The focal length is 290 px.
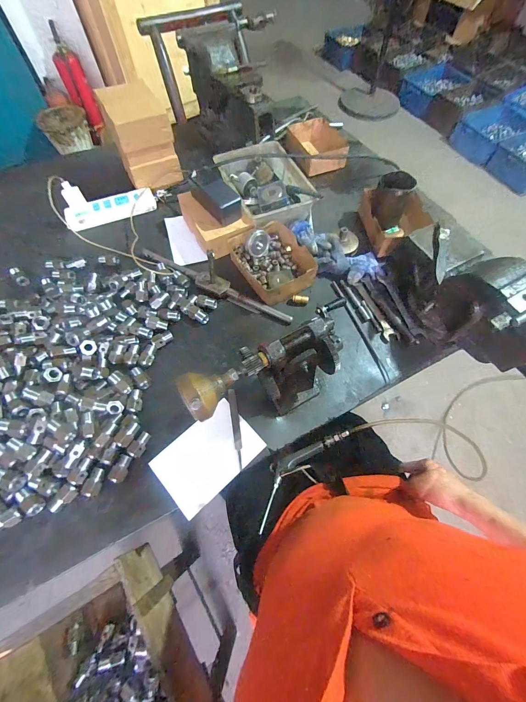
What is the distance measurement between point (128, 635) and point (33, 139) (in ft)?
7.446

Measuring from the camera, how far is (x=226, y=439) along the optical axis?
48.7 cm

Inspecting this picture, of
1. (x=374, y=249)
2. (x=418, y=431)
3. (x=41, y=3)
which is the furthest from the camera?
(x=41, y=3)

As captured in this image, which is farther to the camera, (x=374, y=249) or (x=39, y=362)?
(x=374, y=249)

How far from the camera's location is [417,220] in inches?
27.84

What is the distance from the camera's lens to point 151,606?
1.514ft

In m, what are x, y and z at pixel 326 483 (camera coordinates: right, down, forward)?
(0.115, 0.242, 0.531)

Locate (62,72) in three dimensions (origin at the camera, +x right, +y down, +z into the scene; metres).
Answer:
(-1.088, -1.506, 1.575)

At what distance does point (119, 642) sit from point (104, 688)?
0.178 feet

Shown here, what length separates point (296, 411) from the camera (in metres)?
0.509

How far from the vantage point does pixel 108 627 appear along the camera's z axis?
20.38 inches

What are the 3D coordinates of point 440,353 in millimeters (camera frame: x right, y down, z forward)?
(351, 4, 575)

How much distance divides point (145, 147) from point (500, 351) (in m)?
0.857

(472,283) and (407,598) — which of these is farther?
(472,283)

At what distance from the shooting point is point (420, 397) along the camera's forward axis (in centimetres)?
116.6

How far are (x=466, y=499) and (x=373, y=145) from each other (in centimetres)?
253.5

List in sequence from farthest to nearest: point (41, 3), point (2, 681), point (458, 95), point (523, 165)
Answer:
point (458, 95), point (523, 165), point (41, 3), point (2, 681)

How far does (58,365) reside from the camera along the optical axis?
0.501m

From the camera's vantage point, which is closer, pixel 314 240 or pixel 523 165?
pixel 314 240

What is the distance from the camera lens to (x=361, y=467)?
21.30 inches

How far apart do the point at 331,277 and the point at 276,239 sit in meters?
0.148

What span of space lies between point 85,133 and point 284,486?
2179 mm

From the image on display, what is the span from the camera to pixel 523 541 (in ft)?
1.204
